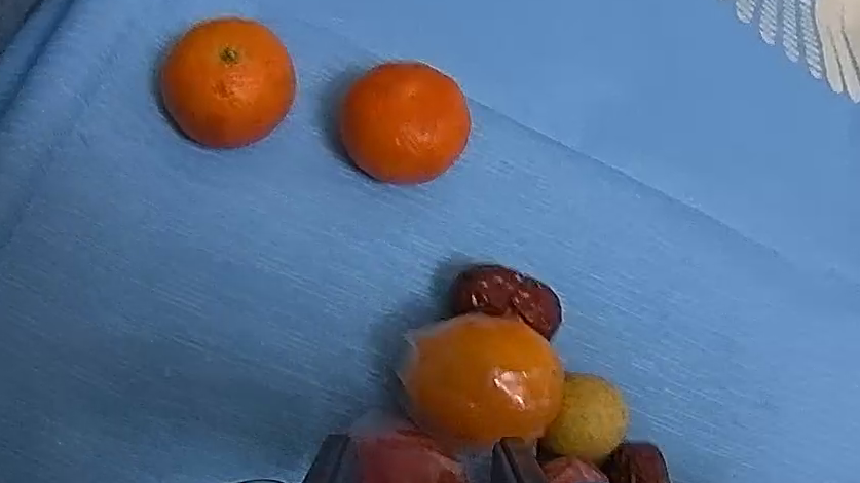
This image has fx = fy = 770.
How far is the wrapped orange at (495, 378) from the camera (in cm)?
20.3
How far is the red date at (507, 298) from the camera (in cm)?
22.6
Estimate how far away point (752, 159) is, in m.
0.299
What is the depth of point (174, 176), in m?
0.212
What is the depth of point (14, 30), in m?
0.208
